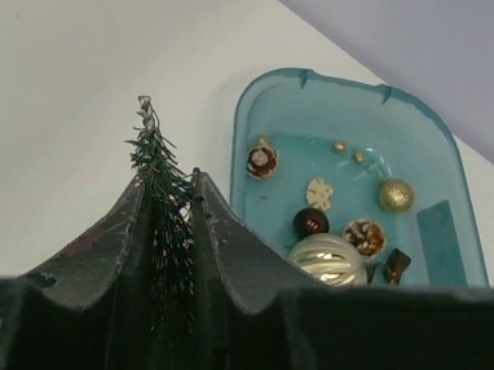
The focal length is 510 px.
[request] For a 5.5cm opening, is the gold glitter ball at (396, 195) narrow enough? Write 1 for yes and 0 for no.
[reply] 1
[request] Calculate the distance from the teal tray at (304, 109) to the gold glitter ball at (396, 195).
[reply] Just about 13.9cm.
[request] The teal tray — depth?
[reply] Roughly 57.9cm from the viewpoint.
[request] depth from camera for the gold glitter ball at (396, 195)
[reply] I'd estimate 56.2cm.
